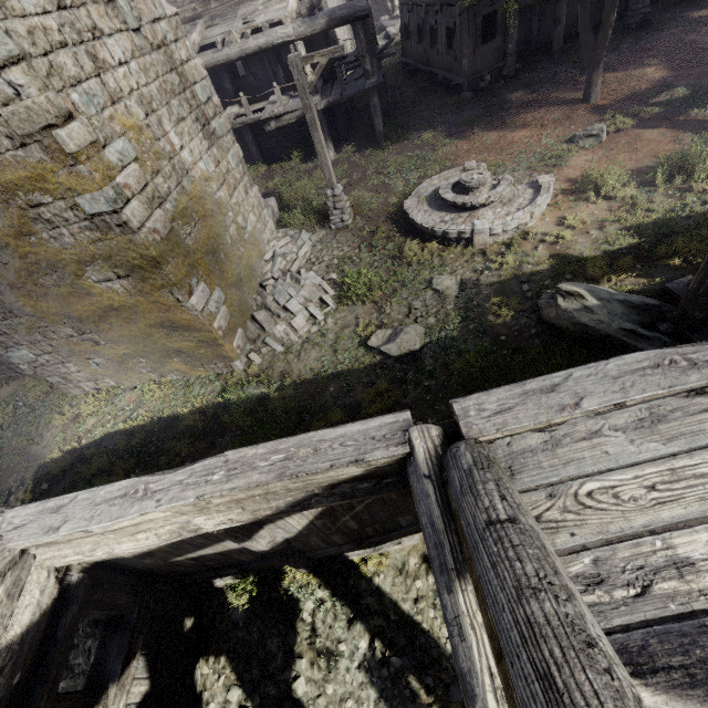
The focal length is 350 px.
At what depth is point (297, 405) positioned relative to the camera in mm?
8070

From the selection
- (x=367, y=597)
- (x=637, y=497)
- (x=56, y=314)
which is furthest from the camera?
(x=56, y=314)

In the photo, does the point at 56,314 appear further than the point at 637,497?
Yes

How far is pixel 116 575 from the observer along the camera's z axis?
15.4 feet

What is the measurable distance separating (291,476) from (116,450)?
7.90 meters

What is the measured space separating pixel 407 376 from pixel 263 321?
4465mm

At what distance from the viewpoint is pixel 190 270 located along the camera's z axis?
7.88 m

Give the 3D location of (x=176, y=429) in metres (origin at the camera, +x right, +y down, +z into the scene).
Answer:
(-4.41, 1.88, 8.80)

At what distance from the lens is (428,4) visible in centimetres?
1753

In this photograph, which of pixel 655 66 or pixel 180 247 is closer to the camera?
pixel 180 247

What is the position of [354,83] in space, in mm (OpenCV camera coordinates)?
(23, -11431, 14961)

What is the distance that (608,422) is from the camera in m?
2.67

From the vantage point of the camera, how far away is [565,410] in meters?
2.73

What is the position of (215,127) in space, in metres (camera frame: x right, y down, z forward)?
(-3.81, -6.21, 9.71)

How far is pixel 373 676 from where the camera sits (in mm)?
5203

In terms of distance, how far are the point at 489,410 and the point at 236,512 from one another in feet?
8.12

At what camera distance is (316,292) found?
33.6ft

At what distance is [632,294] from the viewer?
6887 millimetres

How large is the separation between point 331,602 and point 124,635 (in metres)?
2.87

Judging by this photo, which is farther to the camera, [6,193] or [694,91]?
[694,91]

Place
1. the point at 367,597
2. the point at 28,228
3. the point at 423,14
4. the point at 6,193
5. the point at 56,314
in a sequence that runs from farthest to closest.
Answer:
the point at 423,14 → the point at 56,314 → the point at 28,228 → the point at 6,193 → the point at 367,597

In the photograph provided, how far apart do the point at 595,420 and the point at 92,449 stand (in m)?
10.8

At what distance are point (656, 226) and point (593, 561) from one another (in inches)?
371
